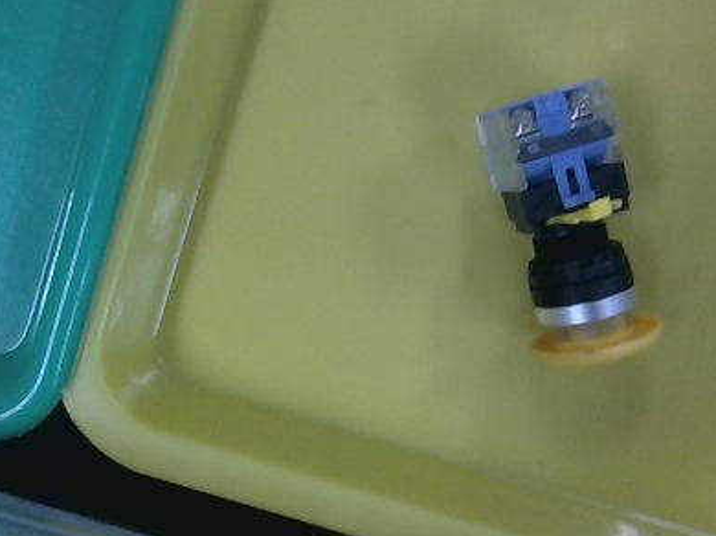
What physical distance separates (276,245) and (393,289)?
0.039 meters

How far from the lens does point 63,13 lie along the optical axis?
0.822 feet

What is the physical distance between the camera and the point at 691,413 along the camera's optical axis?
0.280 meters

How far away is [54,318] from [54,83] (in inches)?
2.79

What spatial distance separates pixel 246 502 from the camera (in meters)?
0.244

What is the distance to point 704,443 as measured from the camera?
28.2 centimetres

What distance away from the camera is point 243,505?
0.859 ft

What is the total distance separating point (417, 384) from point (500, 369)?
2.7cm

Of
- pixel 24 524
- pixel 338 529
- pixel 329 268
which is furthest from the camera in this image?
pixel 329 268

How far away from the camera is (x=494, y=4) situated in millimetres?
262

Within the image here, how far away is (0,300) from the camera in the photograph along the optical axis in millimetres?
257

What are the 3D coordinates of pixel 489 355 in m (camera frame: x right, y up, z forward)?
(0.042, -0.028, 0.274)

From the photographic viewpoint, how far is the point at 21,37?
0.250 meters

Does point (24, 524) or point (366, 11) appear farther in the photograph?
point (366, 11)

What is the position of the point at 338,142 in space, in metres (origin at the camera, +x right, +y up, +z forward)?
(-0.006, 0.038, 0.263)

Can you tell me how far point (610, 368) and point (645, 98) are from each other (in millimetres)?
84

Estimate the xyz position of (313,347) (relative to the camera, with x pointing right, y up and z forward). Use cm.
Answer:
(-1.4, -2.5, 27.0)

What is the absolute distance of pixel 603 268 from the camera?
24.1cm

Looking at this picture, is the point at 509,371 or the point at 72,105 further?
the point at 509,371

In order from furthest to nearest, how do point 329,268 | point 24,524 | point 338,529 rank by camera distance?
point 329,268 > point 338,529 > point 24,524

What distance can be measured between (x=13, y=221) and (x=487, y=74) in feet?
0.491

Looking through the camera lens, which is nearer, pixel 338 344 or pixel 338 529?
pixel 338 529
